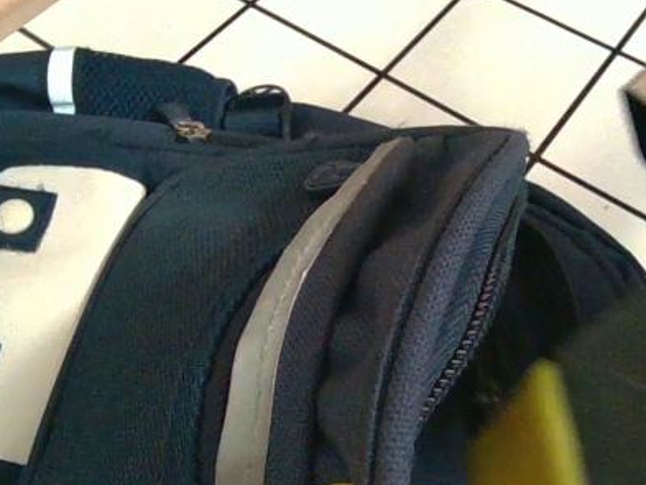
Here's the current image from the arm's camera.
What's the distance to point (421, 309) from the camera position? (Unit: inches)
3.4 inches.
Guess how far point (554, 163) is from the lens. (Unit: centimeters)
34.3 centimeters.
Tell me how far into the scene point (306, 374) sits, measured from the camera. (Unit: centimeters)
12.4 centimeters.
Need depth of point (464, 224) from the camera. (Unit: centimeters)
9.8 centimeters.
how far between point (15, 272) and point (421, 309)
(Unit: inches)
7.6 inches.
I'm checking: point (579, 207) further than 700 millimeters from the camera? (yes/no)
No.
